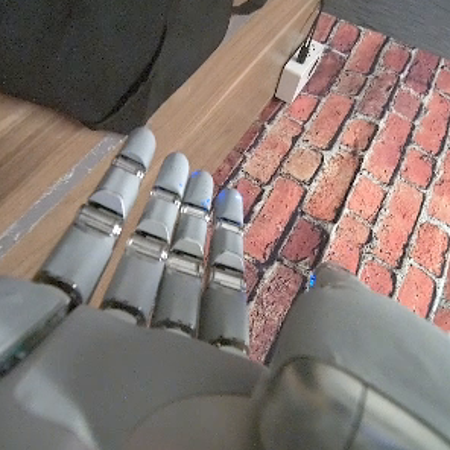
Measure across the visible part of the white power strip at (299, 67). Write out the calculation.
Actual size ≈ 13.8 cm
Edges: (281, 97), (315, 42)
Apparent size = √((315 − 281)² + (97 − 42)²) = 65 px
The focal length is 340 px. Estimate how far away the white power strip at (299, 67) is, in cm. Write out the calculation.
Depth = focal length × actual size / apparent size = 340 × 13.8 / 65 = 72.2 cm
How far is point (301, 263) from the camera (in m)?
0.578
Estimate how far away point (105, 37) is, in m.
0.217
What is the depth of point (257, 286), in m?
0.554
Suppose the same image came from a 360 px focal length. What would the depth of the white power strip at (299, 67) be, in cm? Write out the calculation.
Depth = focal length × actual size / apparent size = 360 × 13.8 / 65 = 76.4 cm
